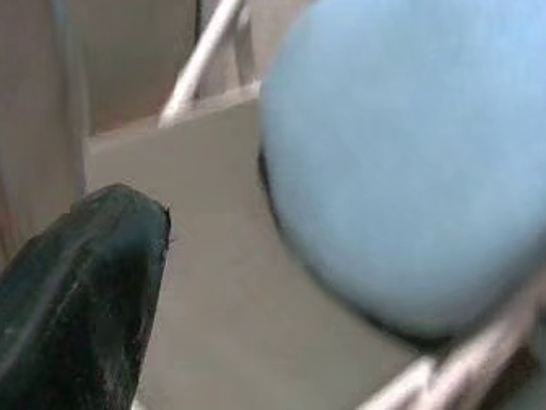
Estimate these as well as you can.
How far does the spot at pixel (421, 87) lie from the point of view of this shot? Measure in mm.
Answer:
465 mm
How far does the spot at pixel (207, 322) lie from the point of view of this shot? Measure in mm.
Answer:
537 mm
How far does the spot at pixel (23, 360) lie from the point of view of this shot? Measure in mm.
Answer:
65 mm
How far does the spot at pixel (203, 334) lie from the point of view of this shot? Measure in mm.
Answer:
529 mm
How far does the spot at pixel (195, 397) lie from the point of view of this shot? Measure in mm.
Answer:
493 mm
